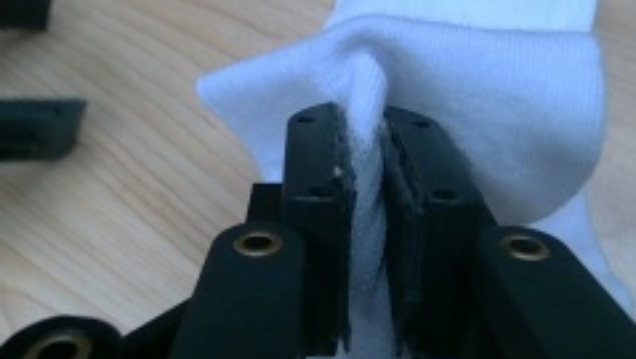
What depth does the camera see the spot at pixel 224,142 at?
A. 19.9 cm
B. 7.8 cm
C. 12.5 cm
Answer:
A
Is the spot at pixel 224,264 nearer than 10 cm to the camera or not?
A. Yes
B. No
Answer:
A
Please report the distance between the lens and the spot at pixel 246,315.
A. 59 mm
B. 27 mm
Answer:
A
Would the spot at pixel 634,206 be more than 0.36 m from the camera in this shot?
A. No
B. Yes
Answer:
A
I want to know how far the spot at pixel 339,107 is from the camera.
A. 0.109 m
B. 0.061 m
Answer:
A
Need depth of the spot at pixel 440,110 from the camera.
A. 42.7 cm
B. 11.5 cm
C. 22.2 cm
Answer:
B
